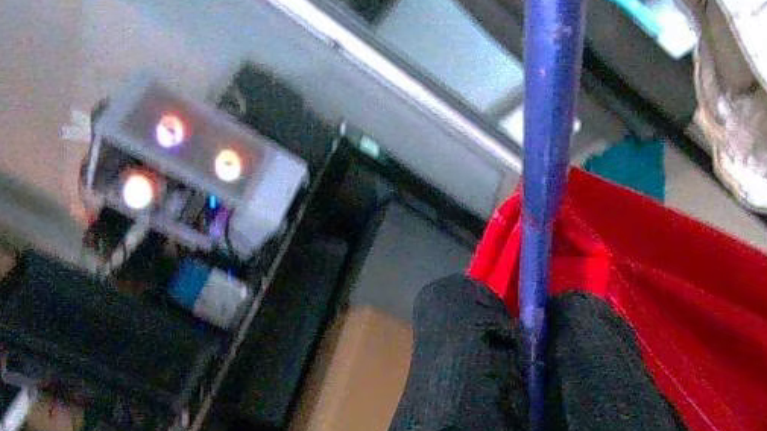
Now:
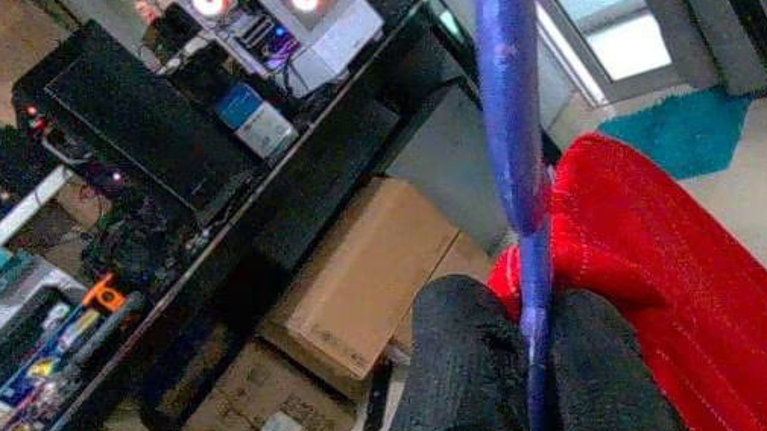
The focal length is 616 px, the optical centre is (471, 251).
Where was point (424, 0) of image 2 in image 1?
[342, 134]
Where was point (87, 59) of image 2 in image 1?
[30, 282]
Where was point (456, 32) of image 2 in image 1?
[378, 155]
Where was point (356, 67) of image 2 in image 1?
[294, 213]
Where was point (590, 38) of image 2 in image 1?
[499, 123]
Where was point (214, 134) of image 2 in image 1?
[172, 316]
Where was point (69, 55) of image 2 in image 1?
[11, 283]
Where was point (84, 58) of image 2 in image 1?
[27, 282]
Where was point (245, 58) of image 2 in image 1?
[184, 237]
